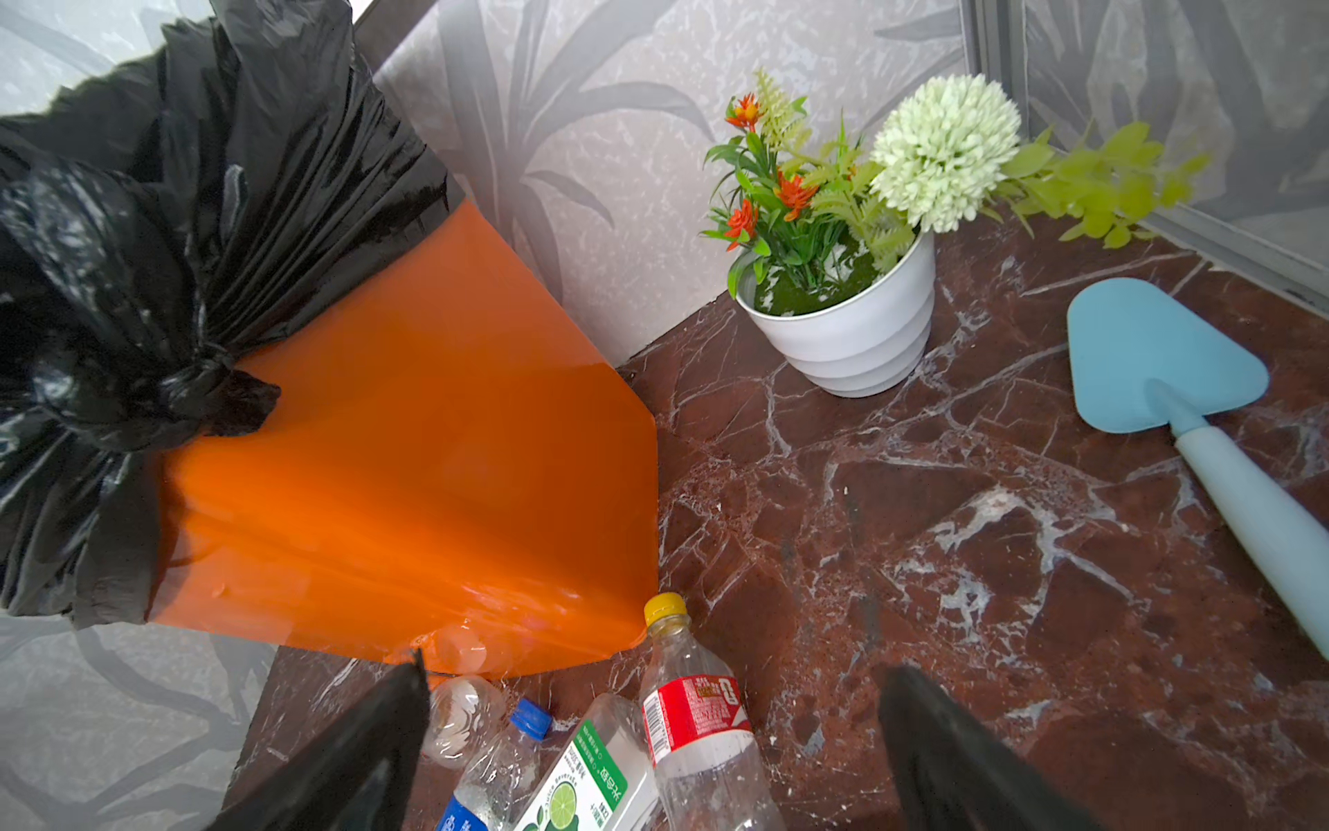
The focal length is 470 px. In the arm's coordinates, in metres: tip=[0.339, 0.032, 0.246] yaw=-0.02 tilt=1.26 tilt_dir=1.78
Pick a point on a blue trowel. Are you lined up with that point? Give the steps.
Blue trowel: at (1160, 370)
Spot straight below the gripper: (903, 787)
Gap right in the picture ≈ 0.197 m
Gap up in the picture ≈ 0.165 m
Picture right, in the arm's axes = (cos(yaw), sin(yaw)) = (cos(-0.02), sin(-0.02)) = (1.000, -0.020)
Picture up, in the arm's axes = (-sin(yaw), cos(yaw)) = (0.020, 1.000)
Move = gap right × picture right + gap up × picture up = 0.197 × (1.000, -0.020) + 0.165 × (0.020, 1.000) = (0.200, 0.161) m
New position = tip + move = (0.339, 0.032) + (0.200, 0.161) = (0.539, 0.193) m
Distance to move = √(0.200² + 0.161²) = 0.257 m
Lined up (within 0.02 m)? 0.257 ≥ 0.02, so no
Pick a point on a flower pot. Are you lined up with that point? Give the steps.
Flower pot: at (855, 344)
Spot straight below the gripper: (903, 787)
Gap right in the picture ≈ 0.060 m (measured in the arm's xy plane; from this camera angle, the point appears left of the landing spot)
Gap up in the picture ≈ 0.207 m
Picture right, in the arm's axes = (cos(yaw), sin(yaw)) = (cos(-0.02), sin(-0.02)) = (1.000, -0.020)
Picture up, in the arm's axes = (-sin(yaw), cos(yaw)) = (0.020, 1.000)
Move = gap right × picture right + gap up × picture up = 0.060 × (1.000, -0.020) + 0.207 × (0.020, 1.000) = (0.064, 0.206) m
New position = tip + move = (0.339, 0.032) + (0.064, 0.206) = (0.403, 0.238) m
Distance to move = √(0.064² + 0.206²) = 0.216 m
Lined up (within 0.02 m)? 0.216 ≥ 0.02, so no
